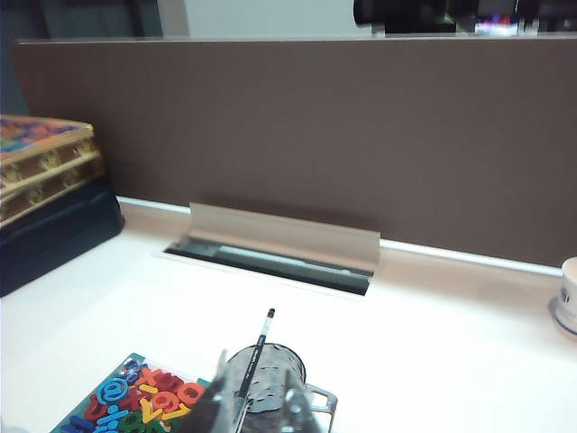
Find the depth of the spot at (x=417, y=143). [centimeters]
It's 59.6 cm away.
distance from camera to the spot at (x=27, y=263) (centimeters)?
Close to 66.0 cm.
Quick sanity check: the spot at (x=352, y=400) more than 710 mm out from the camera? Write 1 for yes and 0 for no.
0
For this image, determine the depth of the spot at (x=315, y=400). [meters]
The camera is 0.356 m from the spot at (x=315, y=400).
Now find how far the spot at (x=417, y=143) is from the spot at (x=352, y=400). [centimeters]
About 35.9 cm.
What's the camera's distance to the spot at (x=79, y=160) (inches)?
It's about 30.4 in away.
